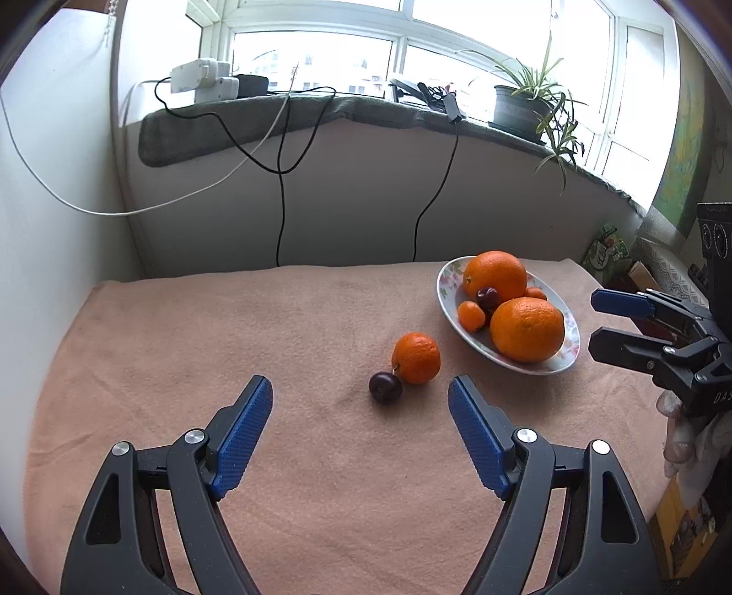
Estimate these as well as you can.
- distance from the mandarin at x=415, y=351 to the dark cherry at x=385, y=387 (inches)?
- Around 1.4 in, point to point.
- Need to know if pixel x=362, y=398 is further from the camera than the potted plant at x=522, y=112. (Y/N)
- N
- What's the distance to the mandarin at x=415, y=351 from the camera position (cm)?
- Its depth is about 20.5 cm.
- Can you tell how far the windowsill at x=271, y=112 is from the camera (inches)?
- Maybe 12.0 in.
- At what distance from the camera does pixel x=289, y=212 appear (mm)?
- Somewhere near 408 mm.
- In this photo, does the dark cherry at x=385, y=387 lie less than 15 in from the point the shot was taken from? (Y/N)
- Y
